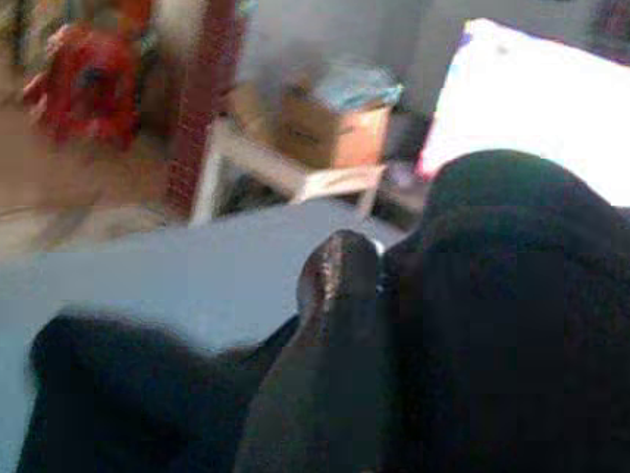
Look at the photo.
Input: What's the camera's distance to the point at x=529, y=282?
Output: 8 cm
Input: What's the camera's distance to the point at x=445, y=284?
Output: 8 cm
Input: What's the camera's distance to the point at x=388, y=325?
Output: 8 cm
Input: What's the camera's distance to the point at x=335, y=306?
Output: 8 cm
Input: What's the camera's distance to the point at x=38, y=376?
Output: 14 cm
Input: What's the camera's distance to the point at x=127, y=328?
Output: 14 cm
